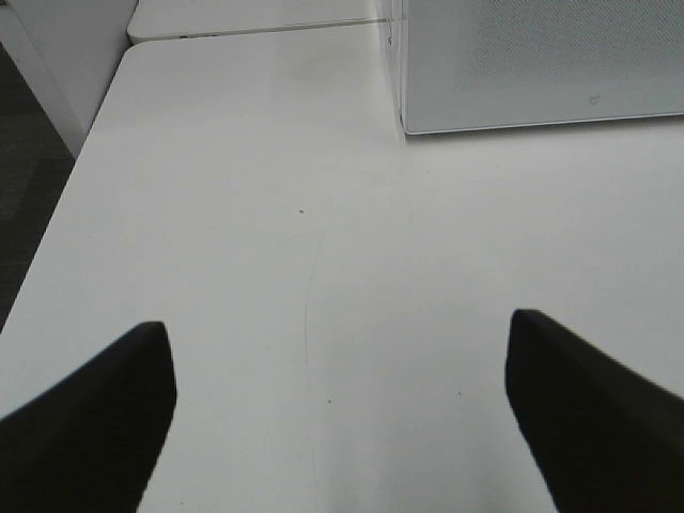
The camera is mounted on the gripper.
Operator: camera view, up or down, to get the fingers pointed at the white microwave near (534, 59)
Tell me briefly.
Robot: Up, toward the white microwave near (534, 59).
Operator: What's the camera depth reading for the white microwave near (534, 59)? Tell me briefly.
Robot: About 47cm from the camera.
